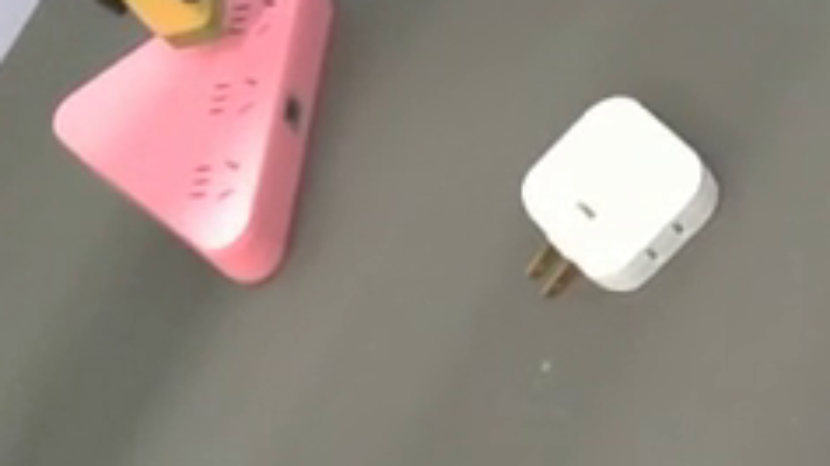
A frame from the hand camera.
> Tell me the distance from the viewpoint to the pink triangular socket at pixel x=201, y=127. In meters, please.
0.584 meters.
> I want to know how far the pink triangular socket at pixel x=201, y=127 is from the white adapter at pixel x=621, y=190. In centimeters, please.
20.6 centimeters.
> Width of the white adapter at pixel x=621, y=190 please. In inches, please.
2.9 inches.
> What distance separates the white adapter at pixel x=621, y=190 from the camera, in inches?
19.2 inches.
